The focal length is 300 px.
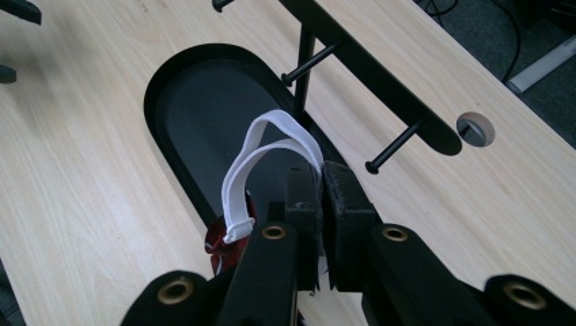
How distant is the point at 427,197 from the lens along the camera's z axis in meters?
0.332

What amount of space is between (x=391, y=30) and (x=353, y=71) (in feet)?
0.945

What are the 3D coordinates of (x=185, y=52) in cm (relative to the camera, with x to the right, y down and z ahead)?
(-12.2, -13.4, 35.3)

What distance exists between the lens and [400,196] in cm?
33.2

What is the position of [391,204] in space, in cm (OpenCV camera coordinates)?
(11.7, 4.5, 32.8)

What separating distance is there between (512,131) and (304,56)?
11.98 inches

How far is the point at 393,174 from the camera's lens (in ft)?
1.116

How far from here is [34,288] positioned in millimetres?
287

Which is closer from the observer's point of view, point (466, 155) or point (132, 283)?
point (132, 283)

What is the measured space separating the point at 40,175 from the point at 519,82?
1526 millimetres

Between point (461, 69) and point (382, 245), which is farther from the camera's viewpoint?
point (461, 69)

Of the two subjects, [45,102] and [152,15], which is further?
[152,15]

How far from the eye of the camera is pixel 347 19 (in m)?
0.416

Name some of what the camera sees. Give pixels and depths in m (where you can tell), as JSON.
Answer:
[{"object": "bow", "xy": [222, 245]}, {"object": "black hook rack", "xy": [381, 75], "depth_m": 0.161}]

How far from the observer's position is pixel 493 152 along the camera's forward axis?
353 mm

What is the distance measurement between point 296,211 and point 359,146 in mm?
289

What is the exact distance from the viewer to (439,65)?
39.5cm

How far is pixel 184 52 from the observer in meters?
0.353
